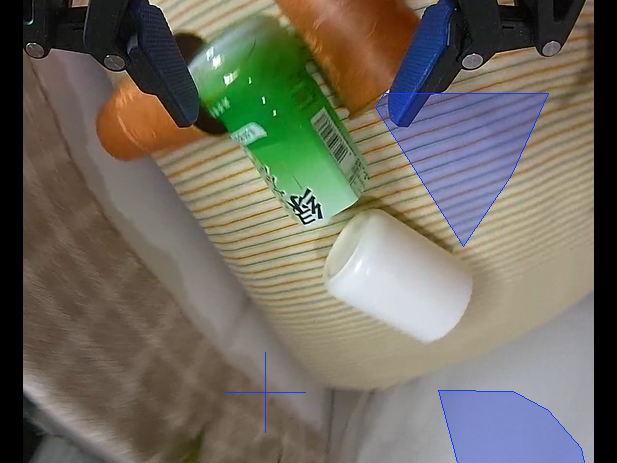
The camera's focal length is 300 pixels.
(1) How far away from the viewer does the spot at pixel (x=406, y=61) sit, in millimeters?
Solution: 89
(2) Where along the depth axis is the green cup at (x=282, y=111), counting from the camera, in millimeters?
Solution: 139
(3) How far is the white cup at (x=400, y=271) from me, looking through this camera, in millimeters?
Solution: 186
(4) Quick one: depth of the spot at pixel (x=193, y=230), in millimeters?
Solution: 274
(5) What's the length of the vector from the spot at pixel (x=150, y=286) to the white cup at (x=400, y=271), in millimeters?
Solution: 178
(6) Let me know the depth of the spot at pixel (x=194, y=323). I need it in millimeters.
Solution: 239
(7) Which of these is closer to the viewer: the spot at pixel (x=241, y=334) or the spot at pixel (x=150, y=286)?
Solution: spot at pixel (x=150, y=286)
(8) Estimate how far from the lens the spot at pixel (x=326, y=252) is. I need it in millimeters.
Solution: 253
